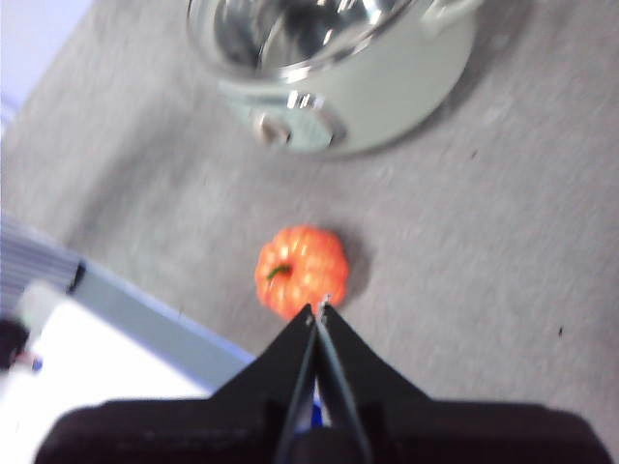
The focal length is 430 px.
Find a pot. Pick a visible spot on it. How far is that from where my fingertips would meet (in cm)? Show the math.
Where the fingertips would meet: pixel (316, 314), depth ≈ 13.4 cm
Pot: pixel (332, 76), depth ≈ 32.5 cm
Forward = object depth - fingertip depth = 32.5 - 13.4 = 19.1 cm
Right of the fingertips ≈ 1.1 cm
Down from the fingertips ≈ -14.0 cm
Distance = √(forward² + right² + down²) = √(19.1² + 1.1² + (-14.0)²) = 23.7 cm
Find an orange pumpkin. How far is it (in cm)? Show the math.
Pixel: (302, 268)
Edges: (256, 282), (344, 257)
Size in the image = √((344 - 256)² + (282 - 257)²) = 91 px
Real size ≈ 8.2 cm
Depth = focal length × real size / size in the image = 430 × 8.2 / 91 = 38.7 cm
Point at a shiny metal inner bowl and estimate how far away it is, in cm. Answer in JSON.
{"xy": [256, 38], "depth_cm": 47.2}
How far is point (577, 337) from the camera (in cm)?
31.0
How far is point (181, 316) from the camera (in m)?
0.46
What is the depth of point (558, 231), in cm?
34.0
